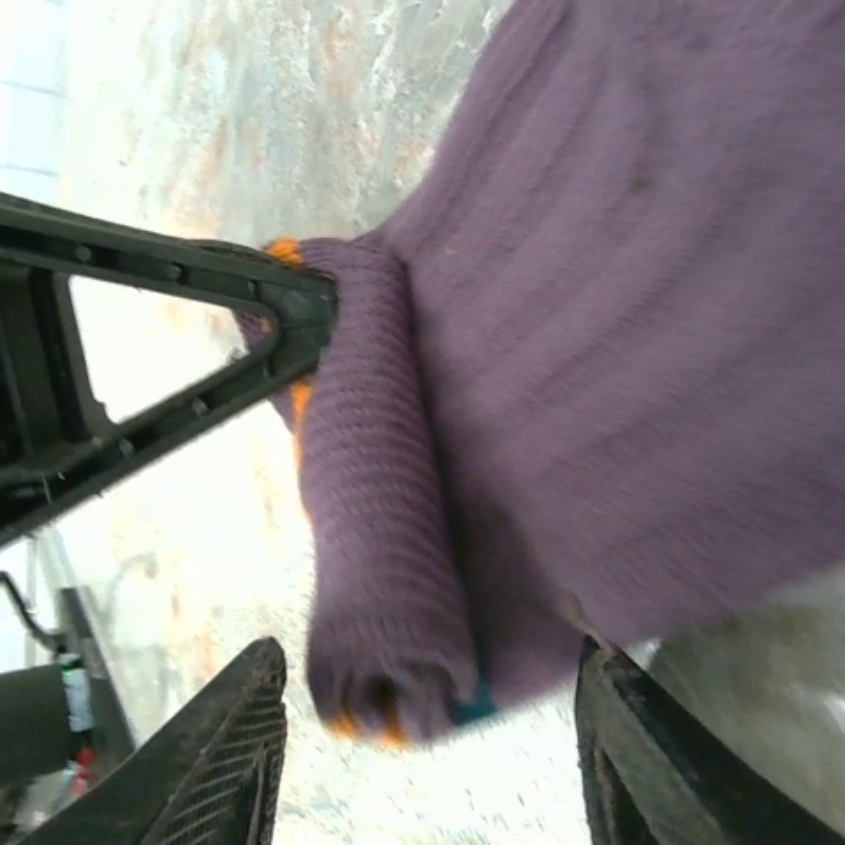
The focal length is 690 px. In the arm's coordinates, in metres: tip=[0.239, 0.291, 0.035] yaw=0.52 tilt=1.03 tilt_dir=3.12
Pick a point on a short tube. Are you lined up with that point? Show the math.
Short tube: pixel (384, 529)
Where the gripper would land if lowered straight down: (443, 671)
Error right in the picture ≈ -0.012 m
Error up in the picture ≈ 0.019 m
Picture right, in the arm's axes = (cos(yaw), sin(yaw)) = (cos(0.52), sin(0.52)) = (0.868, 0.497)
Picture up, in the arm's axes = (-sin(yaw), cos(yaw)) = (-0.497, 0.868)
Move = error right × picture right + error up × picture up = -0.012 × (0.868, 0.497) + 0.019 × (-0.497, 0.868) = (-0.020, 0.011) m
Goal = tip + move = (0.239, 0.291) + (-0.020, 0.011) = (0.219, 0.302) m
Length of the move = √((-0.020)² + 0.011²) = 0.023 m
Lined up (within 0.02 m)? 0.023 ≥ 0.02, so no
